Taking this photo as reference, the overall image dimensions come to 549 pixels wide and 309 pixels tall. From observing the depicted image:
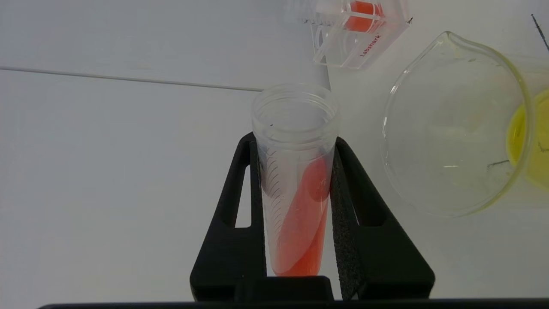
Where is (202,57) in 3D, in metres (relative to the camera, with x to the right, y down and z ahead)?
(-0.106, -0.146, 0.423)

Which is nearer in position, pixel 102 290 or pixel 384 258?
pixel 384 258

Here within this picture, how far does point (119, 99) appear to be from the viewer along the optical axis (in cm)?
37.9

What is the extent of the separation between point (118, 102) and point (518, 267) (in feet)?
1.481

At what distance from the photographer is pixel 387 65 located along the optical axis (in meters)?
0.328

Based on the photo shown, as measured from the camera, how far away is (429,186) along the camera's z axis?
264 millimetres

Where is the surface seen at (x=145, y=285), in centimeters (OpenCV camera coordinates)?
(-14.6, 15.3, 31.7)

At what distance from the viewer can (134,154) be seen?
1.193 ft

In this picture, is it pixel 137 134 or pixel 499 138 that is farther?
pixel 137 134

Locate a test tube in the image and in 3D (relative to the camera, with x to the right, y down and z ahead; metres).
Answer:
(295, 180), at (0.010, 0.012, 0.115)

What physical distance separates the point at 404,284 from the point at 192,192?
1.073ft

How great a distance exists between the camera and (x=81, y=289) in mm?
310

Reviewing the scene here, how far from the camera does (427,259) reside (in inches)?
10.68

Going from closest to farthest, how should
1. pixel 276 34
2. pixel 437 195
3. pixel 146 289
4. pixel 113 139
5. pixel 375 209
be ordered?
pixel 375 209 < pixel 437 195 < pixel 146 289 < pixel 113 139 < pixel 276 34

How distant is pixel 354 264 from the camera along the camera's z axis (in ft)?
0.237

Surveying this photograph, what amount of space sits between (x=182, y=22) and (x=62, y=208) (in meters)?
0.309

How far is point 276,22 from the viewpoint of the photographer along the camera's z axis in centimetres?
47.6

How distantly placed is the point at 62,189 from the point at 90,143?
64mm
